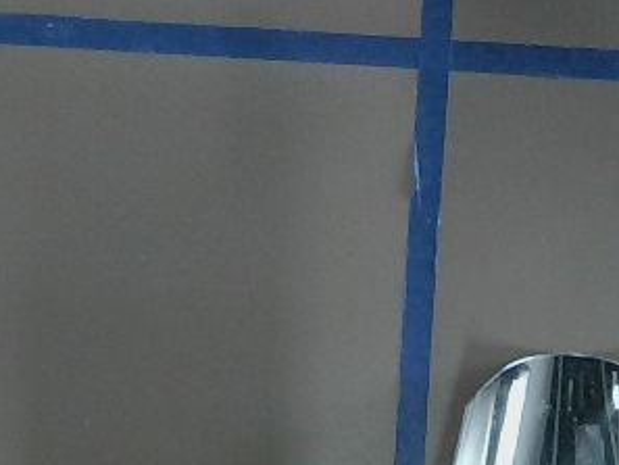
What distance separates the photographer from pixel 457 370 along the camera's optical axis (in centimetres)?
30.9

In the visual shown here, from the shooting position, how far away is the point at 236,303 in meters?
0.316

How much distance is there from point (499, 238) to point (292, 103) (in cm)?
7.9

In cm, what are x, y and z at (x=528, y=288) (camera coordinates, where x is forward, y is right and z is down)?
(30.5, 7.0, 1.8)

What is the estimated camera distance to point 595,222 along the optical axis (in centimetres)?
30.2

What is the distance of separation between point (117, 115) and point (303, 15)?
0.221ft

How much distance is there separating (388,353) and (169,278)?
2.93 inches

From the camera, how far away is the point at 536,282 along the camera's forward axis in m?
0.305

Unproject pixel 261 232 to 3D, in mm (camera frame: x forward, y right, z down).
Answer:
(314, -15, 0)

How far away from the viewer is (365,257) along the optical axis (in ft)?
1.020

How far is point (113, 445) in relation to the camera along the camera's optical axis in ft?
1.056

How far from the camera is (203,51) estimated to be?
315 millimetres

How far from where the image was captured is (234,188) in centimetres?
31.5

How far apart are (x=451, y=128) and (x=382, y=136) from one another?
22 mm

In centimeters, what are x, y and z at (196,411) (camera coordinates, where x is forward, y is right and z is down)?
(31.8, -3.6, 5.8)

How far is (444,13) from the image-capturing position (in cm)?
30.6

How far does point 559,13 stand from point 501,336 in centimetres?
10.6

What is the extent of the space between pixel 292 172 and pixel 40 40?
0.297ft
